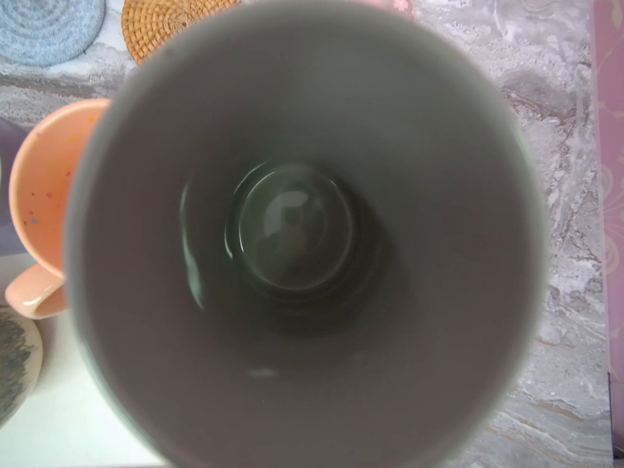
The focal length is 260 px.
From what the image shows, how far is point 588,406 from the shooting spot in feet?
0.891

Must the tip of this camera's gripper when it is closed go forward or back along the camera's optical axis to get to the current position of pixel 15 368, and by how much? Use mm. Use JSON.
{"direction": "forward", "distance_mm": 67}

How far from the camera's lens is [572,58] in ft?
0.919

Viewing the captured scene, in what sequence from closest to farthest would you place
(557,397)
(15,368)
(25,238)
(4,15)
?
(25,238) < (15,368) < (4,15) < (557,397)

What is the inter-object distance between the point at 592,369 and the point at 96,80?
0.524 m

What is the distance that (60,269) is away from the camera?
126mm

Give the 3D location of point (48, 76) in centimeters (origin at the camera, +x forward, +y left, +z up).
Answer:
(21.1, 23.0, 12.9)

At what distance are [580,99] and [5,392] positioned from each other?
1.737 feet

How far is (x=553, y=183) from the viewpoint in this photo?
0.898ft

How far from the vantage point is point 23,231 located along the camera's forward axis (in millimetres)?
122

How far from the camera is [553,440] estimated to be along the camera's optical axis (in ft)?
0.873

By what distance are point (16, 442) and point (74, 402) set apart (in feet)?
0.168

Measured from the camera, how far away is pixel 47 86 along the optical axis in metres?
0.211

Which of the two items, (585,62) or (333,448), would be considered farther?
(585,62)

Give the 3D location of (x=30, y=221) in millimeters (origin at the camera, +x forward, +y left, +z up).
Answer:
(126, 146, 6)

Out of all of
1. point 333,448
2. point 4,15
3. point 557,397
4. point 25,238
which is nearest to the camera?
point 333,448

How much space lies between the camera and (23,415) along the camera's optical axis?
201 mm

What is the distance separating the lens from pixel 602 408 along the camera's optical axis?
0.897ft

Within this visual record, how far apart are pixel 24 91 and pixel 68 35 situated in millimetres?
59

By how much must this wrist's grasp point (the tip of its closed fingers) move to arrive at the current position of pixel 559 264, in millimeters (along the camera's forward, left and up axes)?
(177, -246, 21)

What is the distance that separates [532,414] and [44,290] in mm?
394

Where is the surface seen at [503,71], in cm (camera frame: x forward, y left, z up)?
(26.9, -18.7, 15.0)

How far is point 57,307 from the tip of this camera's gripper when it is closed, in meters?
0.154

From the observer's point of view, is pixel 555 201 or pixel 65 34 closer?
pixel 65 34

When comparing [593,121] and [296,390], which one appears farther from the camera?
[593,121]

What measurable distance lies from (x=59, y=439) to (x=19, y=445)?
30mm

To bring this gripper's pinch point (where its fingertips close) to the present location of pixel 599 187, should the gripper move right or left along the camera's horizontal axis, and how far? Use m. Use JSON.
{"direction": "right", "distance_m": 0.292}
